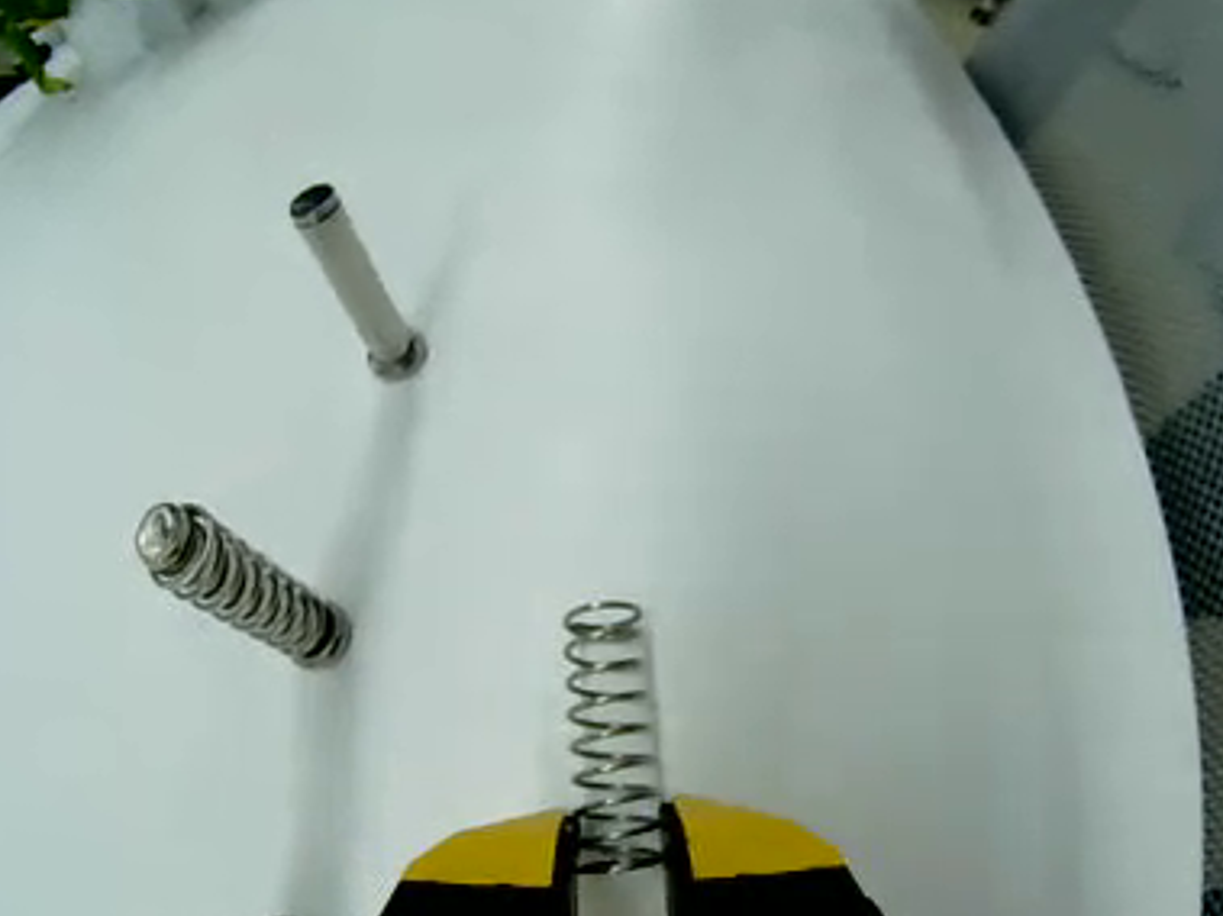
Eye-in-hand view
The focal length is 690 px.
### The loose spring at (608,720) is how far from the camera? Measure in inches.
About 5.3 inches.

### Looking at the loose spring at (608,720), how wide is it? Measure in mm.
Around 19 millimetres across.

